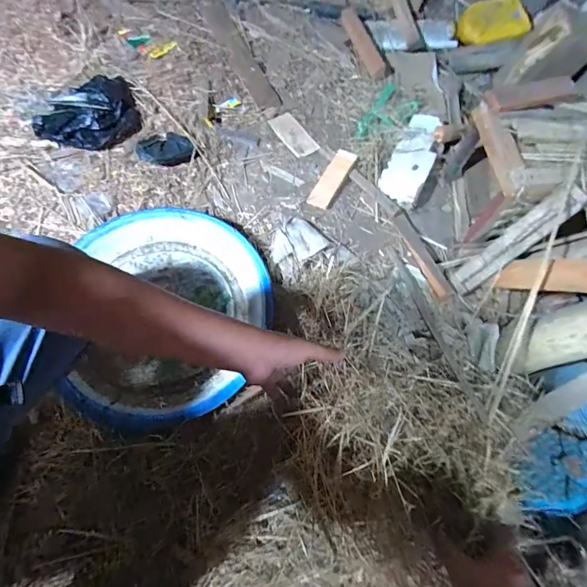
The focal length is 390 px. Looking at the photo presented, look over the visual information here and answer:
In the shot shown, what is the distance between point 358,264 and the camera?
75.9 cm

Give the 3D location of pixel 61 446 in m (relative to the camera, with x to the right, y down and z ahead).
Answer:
(-0.361, 0.238, 0.601)

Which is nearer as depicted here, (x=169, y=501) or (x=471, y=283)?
(x=169, y=501)

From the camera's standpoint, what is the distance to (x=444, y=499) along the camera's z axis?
0.524 meters

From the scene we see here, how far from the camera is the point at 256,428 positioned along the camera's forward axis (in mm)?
616

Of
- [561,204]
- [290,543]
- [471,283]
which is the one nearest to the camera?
[290,543]

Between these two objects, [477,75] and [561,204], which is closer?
[561,204]

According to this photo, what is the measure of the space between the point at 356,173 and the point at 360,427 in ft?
1.751

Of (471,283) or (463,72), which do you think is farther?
(463,72)

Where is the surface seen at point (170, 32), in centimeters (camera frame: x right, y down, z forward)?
(-29.7, -63.4, 94.6)

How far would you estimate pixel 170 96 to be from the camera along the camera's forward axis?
0.866 metres

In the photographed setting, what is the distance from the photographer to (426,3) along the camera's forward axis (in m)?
1.102

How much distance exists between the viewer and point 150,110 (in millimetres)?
848

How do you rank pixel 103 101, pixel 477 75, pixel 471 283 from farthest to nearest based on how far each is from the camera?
pixel 477 75
pixel 103 101
pixel 471 283

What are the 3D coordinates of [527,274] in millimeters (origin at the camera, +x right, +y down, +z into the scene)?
(423, -35, 696)

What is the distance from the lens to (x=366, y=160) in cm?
83.8

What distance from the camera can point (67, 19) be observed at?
90.8cm

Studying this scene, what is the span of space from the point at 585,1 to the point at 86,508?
1.547 metres

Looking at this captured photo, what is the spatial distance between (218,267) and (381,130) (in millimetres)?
478

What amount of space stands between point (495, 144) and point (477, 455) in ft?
1.699

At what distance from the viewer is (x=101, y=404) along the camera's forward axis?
2.016ft

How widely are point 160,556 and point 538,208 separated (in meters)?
0.813

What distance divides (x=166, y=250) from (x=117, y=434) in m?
0.334
